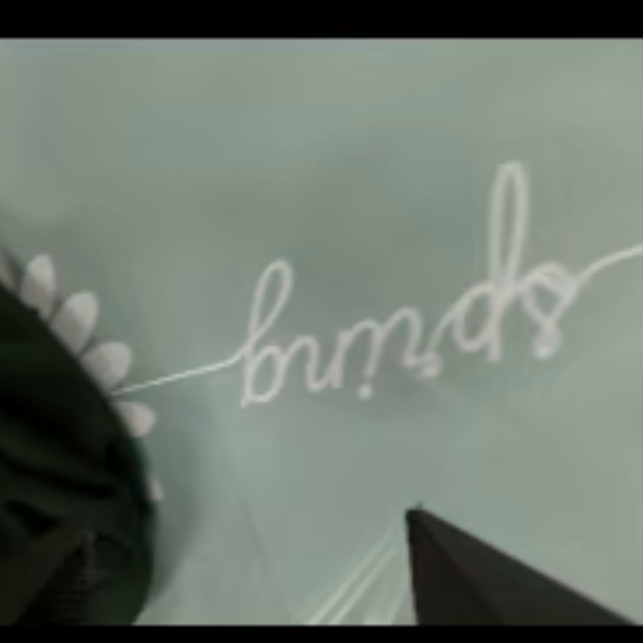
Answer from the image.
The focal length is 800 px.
Measured in 3D, the distance from the surface at (585, 340) to the surface at (508, 172) is 4.4 centimeters.
Along the camera's viewing axis, the surface at (585, 340) is 19.9 centimeters out.
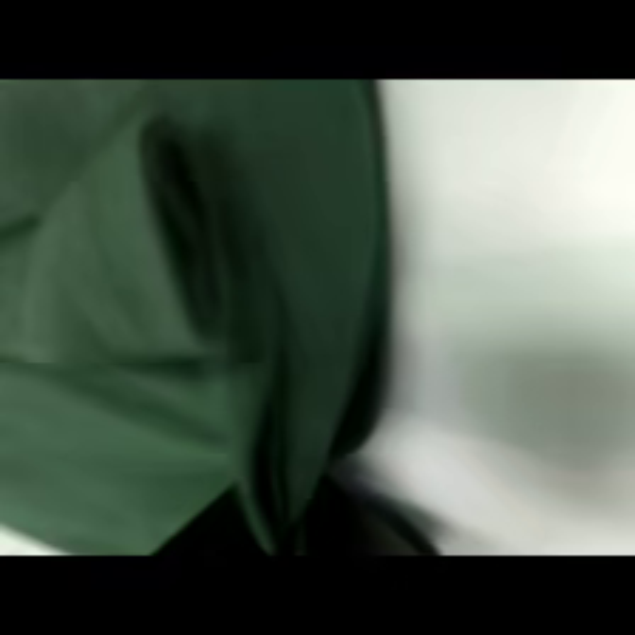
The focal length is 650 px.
Measured in 3D, the distance from the surface at (381, 174) to the surface at (588, 503) is 8.6 centimeters.
Along the camera's viewing axis, the surface at (588, 503) is 14.5 centimeters out.
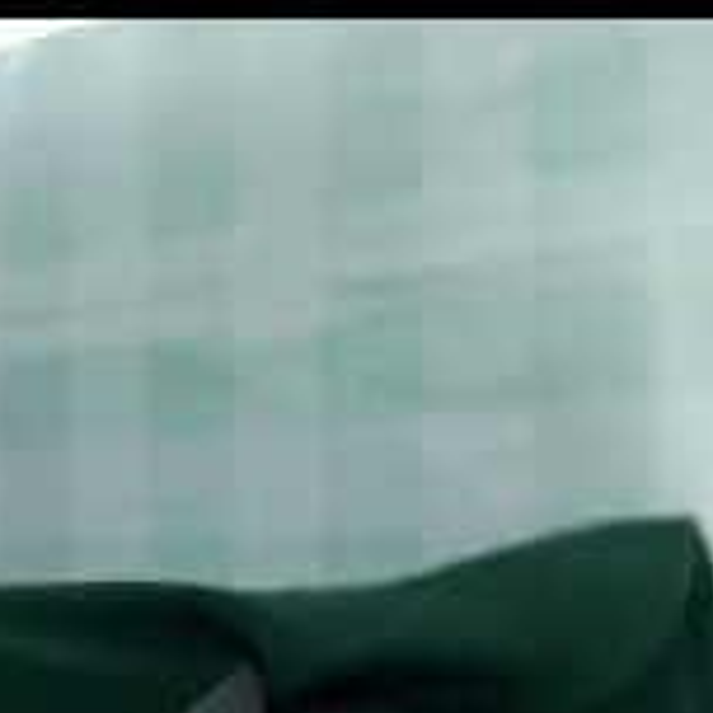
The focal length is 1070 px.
Measured in 3D, the distance from the surface at (358, 405) to the surface at (119, 429) is 10.7 centimeters.
Along the camera's viewing axis, the surface at (710, 114) is 37.4 centimeters out.
